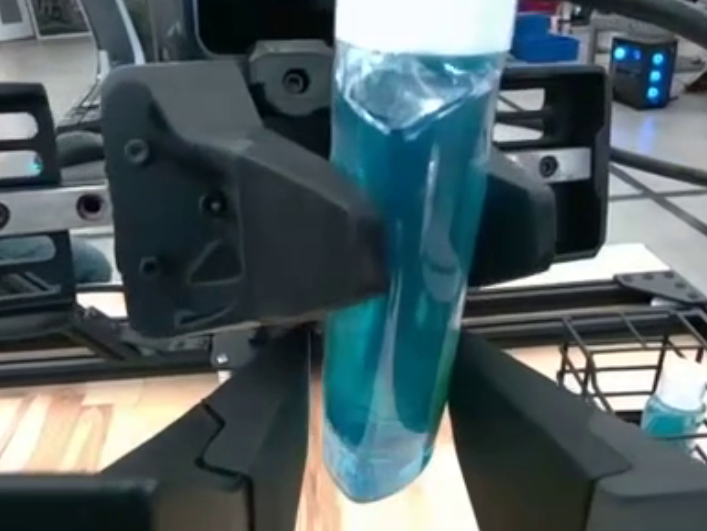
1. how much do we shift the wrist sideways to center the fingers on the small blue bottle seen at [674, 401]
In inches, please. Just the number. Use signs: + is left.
-7.2
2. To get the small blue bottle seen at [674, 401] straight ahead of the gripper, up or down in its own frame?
down
